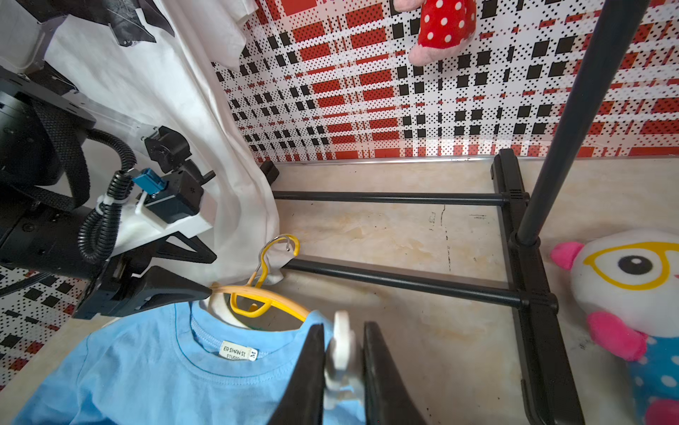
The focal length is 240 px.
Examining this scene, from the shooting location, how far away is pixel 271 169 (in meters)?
0.653

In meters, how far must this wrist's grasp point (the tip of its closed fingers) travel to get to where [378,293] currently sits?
0.290

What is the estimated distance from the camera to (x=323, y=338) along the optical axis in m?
0.077

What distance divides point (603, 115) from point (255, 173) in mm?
616

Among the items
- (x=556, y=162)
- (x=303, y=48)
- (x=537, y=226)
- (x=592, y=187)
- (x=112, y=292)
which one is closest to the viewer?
(x=112, y=292)

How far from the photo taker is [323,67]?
511mm

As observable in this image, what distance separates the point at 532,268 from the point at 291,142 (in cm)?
61.5

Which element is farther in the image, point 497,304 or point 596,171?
point 596,171

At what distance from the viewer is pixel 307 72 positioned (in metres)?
0.528

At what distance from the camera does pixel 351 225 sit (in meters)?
0.474

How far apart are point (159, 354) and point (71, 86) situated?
32.1cm

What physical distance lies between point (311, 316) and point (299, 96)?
1.626 ft

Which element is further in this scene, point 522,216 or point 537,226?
point 522,216

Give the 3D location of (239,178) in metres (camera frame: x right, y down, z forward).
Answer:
(-0.181, -0.051, 0.418)

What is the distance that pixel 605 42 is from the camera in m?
0.167

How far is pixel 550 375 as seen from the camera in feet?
0.755

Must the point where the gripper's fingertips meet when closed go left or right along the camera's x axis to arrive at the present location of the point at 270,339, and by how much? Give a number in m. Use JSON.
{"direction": "left", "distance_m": 0.076}

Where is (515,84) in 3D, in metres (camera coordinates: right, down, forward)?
(0.313, -0.209, 0.427)

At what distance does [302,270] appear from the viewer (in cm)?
40.7

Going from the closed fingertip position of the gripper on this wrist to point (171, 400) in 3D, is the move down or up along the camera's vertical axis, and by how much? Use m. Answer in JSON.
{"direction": "down", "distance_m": 0.133}

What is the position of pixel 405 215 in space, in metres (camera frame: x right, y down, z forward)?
(0.121, 0.011, 0.453)

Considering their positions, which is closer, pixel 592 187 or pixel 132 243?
pixel 132 243

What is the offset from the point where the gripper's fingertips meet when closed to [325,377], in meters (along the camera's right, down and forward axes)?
(-0.005, -0.007, -0.029)

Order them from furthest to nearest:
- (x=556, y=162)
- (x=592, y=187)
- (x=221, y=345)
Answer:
(x=592, y=187) → (x=221, y=345) → (x=556, y=162)

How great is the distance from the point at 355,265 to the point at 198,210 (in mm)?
274

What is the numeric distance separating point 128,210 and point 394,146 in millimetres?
536

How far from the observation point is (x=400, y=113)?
0.535 meters
